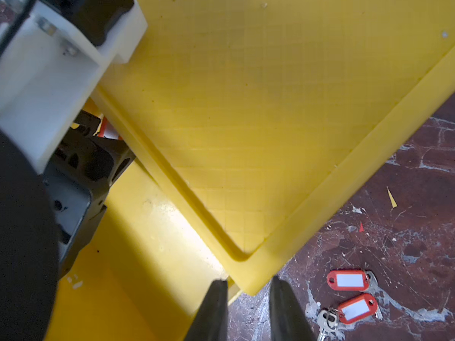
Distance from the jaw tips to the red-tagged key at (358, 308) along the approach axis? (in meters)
0.134
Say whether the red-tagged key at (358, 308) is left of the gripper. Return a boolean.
false
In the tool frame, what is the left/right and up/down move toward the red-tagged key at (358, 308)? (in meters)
right by 0.134 / down by 0.217
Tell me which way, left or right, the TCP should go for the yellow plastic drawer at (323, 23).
right
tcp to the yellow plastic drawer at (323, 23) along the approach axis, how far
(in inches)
3.0
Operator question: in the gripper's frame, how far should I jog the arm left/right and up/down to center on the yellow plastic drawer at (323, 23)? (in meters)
right by 0.037 / up by 0.081
